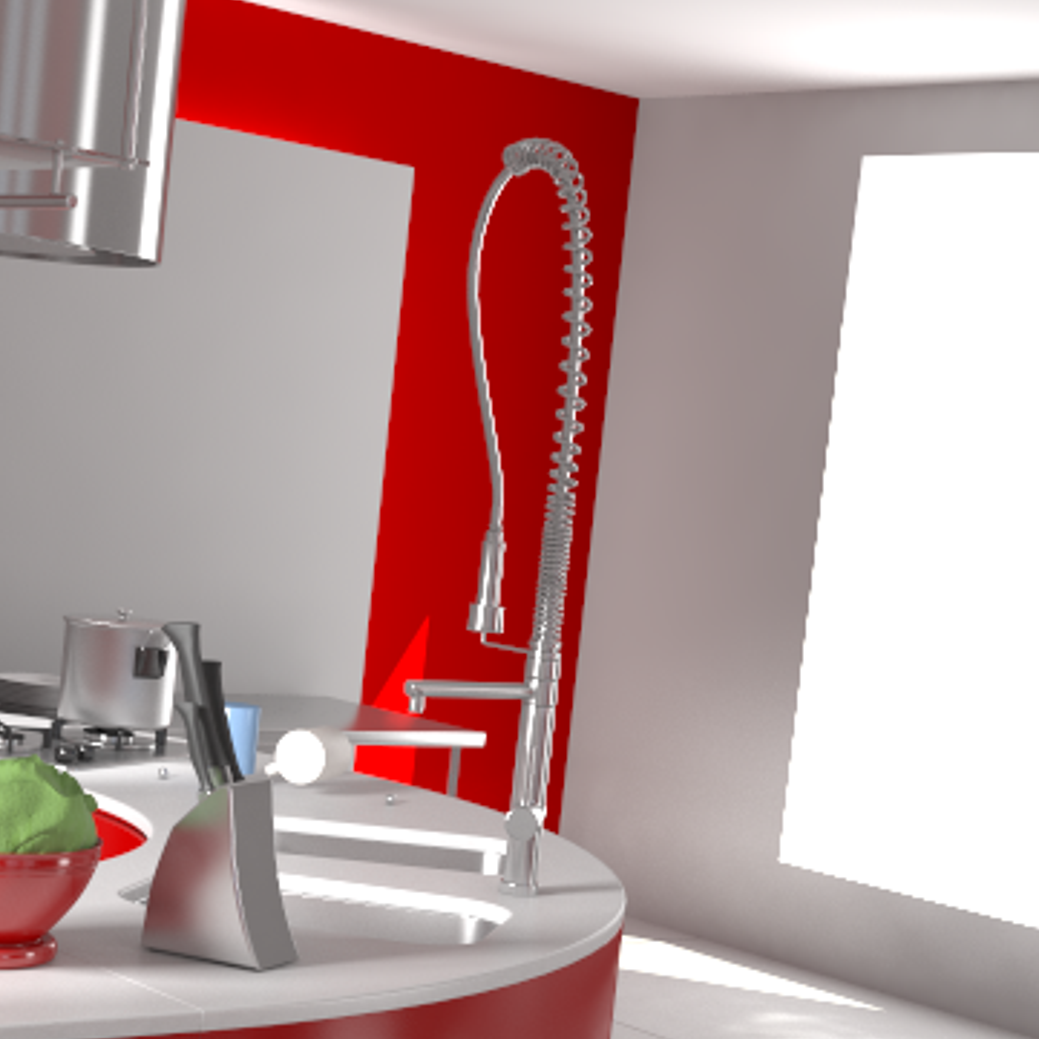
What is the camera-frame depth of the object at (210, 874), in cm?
256.3
